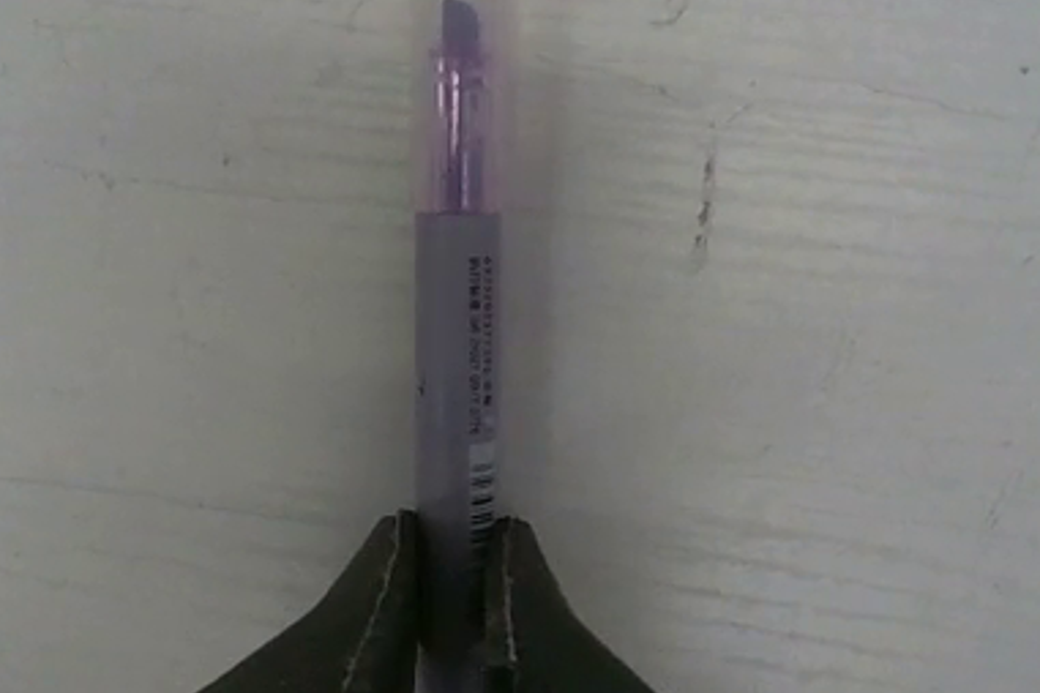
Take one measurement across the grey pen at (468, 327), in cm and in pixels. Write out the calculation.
Physical span: about 1.1 cm
Edge pixels: (416, 327), (498, 327)
Apparent span = 498 - 416 = 82 px
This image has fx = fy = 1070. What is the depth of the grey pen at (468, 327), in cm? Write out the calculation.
Depth = focal length * physical span / apparent span = 1070 * 1.1 / 82 = 14.4 cm
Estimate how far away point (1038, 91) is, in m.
0.137
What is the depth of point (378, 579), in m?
0.119
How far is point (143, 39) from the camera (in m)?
0.139
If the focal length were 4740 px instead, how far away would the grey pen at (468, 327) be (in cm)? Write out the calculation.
Depth = focal length * physical span / apparent span = 4740 * 1.1 / 82 = 63.6 cm
